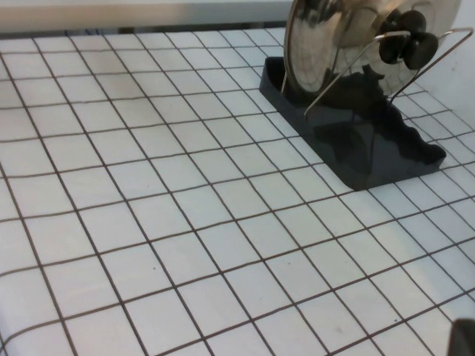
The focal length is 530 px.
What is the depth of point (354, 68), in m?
0.54
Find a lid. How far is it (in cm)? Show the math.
Location: (329, 28)
Edges: (285, 45), (437, 45)
Apparent span = 437 - 285 = 152 px
Real span: about 14.5 cm
Distance from the camera = focal length * real span / apparent span = 530 * 14.5 / 152 = 50.6 cm
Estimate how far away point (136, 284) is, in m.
0.39
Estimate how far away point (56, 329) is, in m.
0.34
